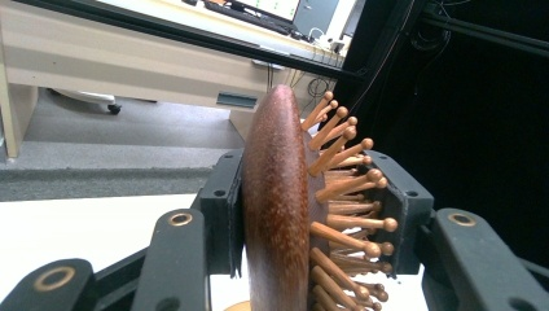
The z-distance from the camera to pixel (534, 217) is 941 millimeters.
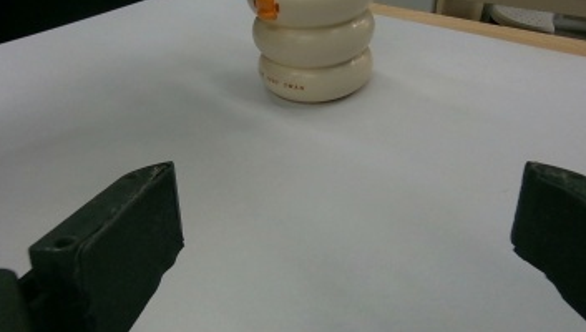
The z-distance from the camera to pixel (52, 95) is 364 millimeters.
